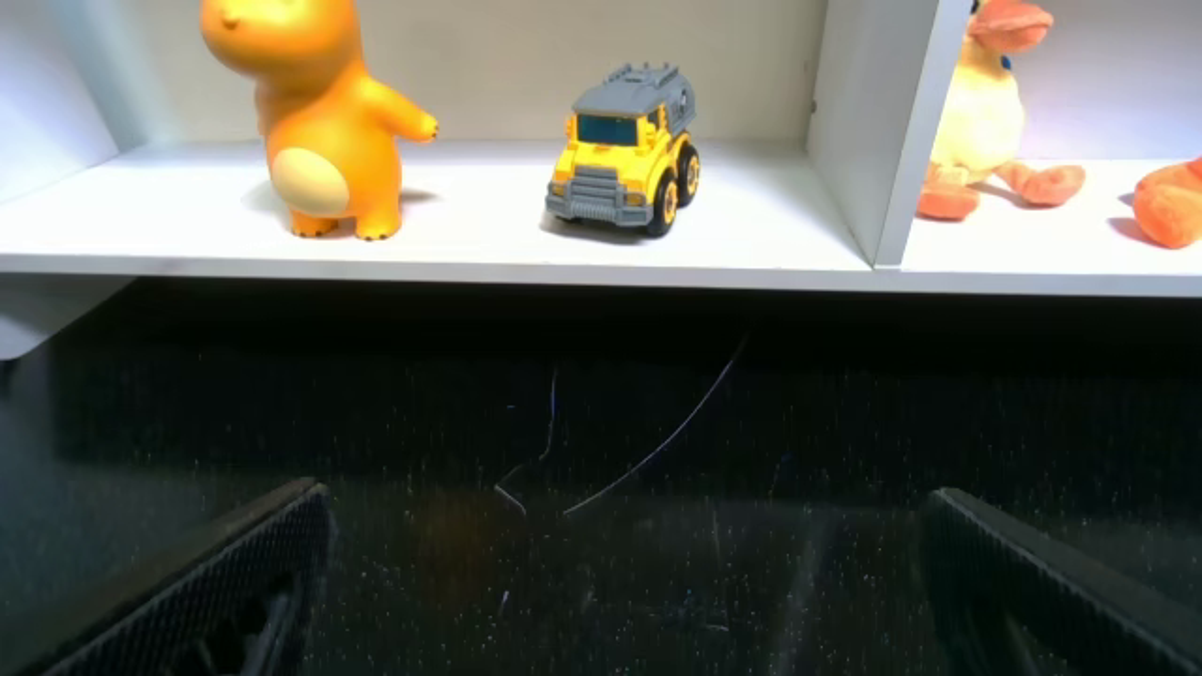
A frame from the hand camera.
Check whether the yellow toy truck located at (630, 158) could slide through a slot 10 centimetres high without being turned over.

Yes

